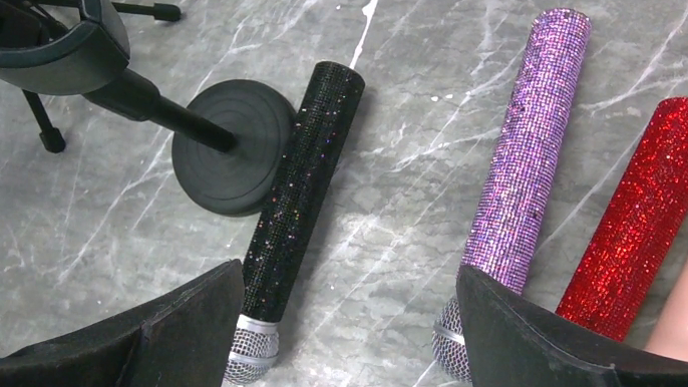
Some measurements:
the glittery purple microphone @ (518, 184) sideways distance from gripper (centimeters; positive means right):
+10
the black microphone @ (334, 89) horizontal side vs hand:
left
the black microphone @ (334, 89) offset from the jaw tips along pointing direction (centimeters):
18
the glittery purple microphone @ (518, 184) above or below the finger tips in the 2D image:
above
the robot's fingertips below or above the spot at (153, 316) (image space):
above
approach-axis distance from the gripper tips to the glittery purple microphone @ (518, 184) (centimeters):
10
